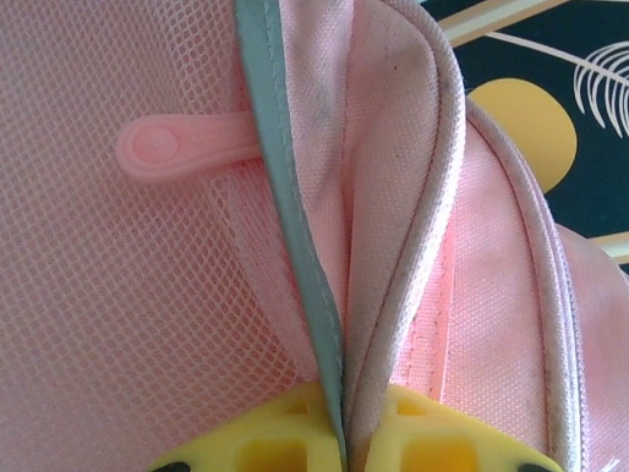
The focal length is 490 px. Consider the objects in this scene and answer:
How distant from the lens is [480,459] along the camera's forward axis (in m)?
0.065

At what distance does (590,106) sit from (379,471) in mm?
684

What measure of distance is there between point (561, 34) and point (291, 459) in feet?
2.292

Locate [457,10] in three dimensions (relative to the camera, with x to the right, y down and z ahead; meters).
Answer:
(0.202, -0.319, 0.671)

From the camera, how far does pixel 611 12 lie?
1.907ft

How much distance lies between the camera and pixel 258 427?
0.244 feet

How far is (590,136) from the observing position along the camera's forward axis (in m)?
0.619

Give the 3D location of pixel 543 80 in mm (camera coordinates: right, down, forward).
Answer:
(309, -210, 634)

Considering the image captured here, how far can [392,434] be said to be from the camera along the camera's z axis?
0.233 feet

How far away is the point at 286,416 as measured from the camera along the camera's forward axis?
7.7 centimetres

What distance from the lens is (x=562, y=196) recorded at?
65.1 cm

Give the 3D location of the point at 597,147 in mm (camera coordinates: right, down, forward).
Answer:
(374, -117, 618)

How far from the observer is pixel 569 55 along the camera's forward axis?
614mm

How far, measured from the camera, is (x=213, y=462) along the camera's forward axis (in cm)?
6.5

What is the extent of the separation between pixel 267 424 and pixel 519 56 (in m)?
0.694
